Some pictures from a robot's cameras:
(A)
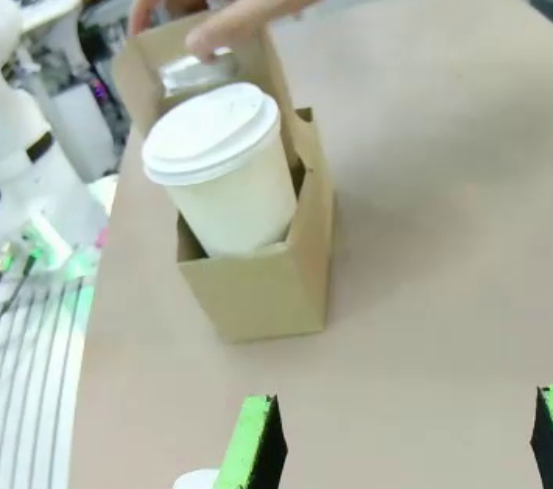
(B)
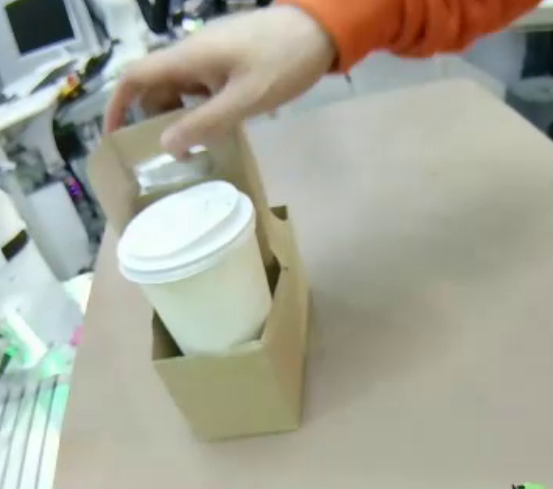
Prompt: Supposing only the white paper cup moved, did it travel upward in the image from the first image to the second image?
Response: no

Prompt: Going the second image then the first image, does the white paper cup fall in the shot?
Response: no

